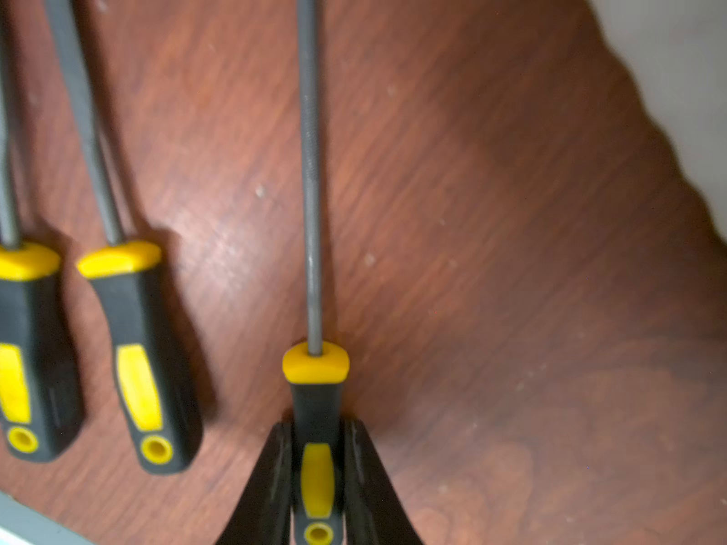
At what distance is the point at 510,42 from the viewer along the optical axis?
67mm

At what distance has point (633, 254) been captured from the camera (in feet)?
0.279

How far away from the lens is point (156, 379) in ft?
0.234

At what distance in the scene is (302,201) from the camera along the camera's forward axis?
72 mm

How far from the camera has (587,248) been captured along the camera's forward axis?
8.3 cm

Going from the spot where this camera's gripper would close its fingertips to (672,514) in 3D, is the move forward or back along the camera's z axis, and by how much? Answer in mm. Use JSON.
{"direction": "forward", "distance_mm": 22}

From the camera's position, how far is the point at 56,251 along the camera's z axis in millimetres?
69

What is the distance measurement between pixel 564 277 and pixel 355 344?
2.19 inches

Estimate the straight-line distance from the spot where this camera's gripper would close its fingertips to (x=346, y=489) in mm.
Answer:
16

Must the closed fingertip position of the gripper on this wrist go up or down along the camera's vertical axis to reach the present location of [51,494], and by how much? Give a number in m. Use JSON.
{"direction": "down", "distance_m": 0.023}

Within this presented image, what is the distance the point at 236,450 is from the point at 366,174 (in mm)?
87

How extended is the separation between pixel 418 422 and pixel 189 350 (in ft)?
0.230

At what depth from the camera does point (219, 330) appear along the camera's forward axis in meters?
0.080

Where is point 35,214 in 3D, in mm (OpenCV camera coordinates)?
(-82, -14, 66)

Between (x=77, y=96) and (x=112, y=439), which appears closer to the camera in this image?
(x=77, y=96)

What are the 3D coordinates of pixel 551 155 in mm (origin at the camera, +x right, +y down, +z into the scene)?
(42, -25, 75)

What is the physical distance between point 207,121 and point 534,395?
11.0 cm

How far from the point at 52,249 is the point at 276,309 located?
60mm

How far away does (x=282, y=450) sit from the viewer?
7.8cm

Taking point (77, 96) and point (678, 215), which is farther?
point (678, 215)

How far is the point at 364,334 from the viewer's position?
8.5cm

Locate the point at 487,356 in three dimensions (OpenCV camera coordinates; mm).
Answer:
(33, 22, 90)

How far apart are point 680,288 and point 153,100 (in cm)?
13.5

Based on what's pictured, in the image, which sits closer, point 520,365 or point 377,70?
point 377,70

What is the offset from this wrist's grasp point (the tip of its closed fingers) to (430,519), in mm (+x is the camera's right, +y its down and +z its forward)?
(34, 29, 14)
